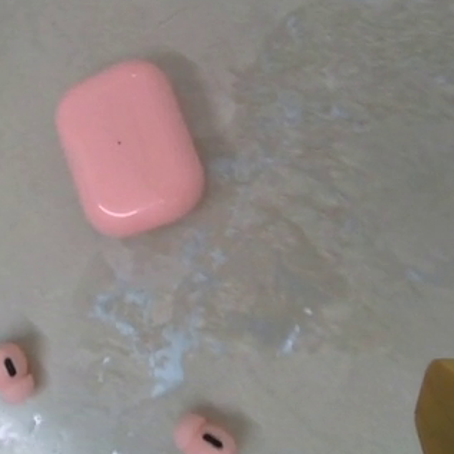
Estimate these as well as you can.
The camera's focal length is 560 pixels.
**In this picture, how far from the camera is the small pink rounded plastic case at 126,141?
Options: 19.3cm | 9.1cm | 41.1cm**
19.3cm

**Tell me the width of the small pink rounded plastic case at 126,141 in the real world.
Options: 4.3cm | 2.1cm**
4.3cm

